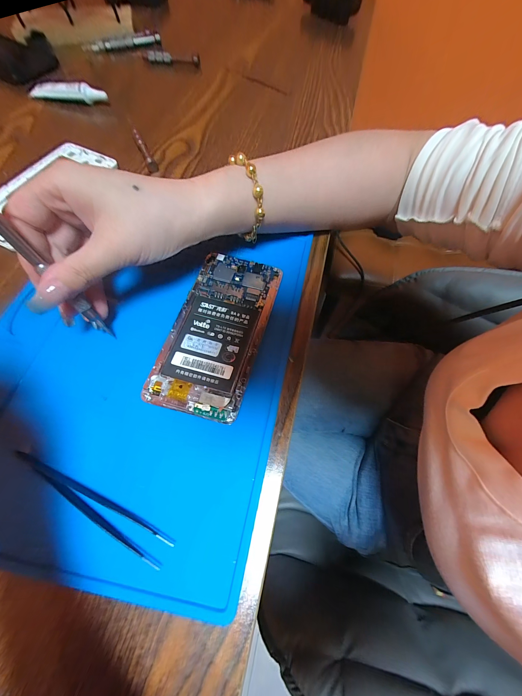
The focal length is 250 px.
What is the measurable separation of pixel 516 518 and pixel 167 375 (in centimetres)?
24.1

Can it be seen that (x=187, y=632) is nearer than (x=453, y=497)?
Yes

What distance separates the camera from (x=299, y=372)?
0.642ft

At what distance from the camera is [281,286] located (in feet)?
0.740

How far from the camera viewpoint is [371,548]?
1.109 ft

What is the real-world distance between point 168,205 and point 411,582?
0.604m

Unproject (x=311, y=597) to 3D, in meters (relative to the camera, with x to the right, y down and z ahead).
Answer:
(0.072, 0.350, 0.335)

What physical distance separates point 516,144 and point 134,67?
1.714 feet

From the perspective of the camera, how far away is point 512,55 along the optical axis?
0.338 metres

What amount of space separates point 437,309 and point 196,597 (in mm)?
548

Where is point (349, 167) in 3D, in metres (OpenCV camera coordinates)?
(0.076, -0.150, 0.216)

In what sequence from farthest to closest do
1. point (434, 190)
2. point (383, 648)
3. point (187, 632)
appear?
1. point (383, 648)
2. point (434, 190)
3. point (187, 632)

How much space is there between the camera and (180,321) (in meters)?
0.210

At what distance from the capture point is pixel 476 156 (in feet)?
0.646

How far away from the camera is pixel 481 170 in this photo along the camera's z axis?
0.194 meters

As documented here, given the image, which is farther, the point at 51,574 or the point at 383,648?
the point at 383,648

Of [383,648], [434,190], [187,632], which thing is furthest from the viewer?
[383,648]

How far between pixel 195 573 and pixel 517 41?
2.153ft

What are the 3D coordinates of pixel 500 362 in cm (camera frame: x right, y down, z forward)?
(18.3, 1.2, 18.2)

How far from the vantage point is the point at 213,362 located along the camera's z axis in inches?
7.67

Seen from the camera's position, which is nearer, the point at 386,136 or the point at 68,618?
the point at 68,618

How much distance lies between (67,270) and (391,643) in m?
0.524

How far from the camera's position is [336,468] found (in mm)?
357
